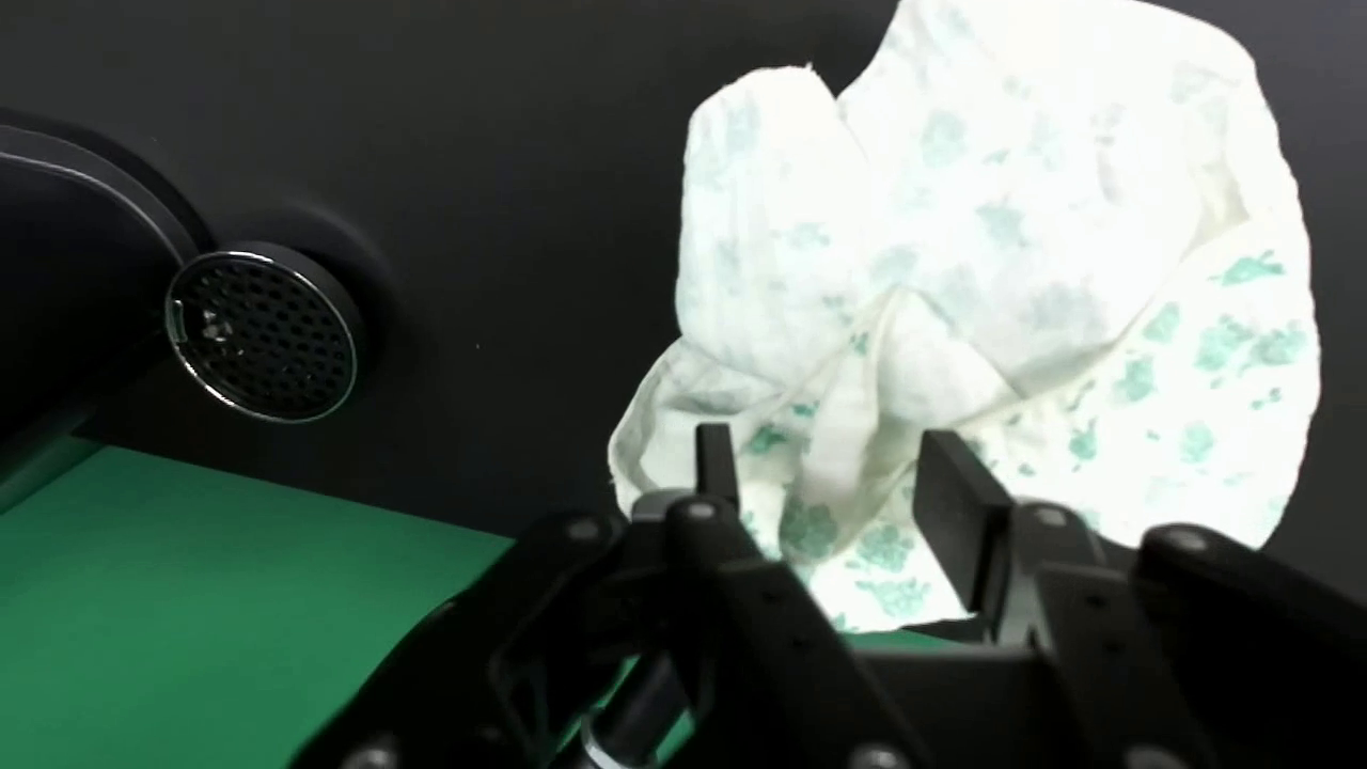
Question: the round perforated tray, width
Use cm. Format: JSON
Answer: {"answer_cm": 8.9}

Question: How far apart, point to point, are the round perforated tray near (265,333) and the white cloth near (992,247)? Use cm. Format: JSON
Answer: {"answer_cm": 32.3}

Question: Please tell me the depth of the round perforated tray as seen from the camera. Use cm. Format: JSON
Answer: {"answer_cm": 36.3}

Question: Estimate how far from the lens the white cloth is. Use cm. Format: JSON
Answer: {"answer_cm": 17.7}

